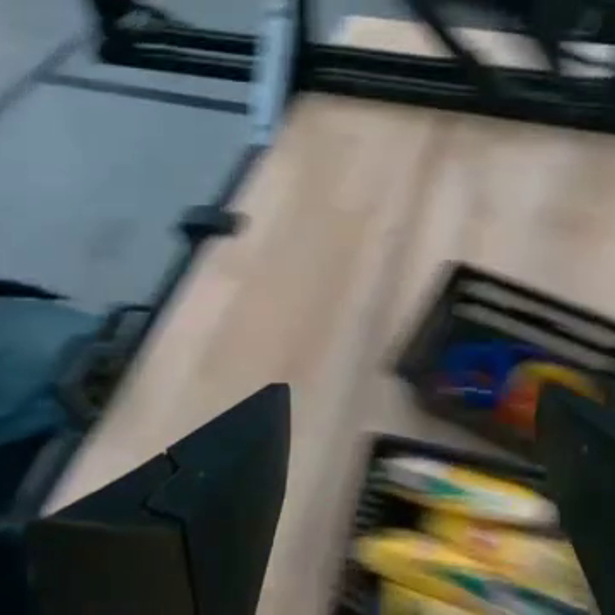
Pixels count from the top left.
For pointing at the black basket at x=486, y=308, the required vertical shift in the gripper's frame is down.
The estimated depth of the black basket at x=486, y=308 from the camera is 425 mm.
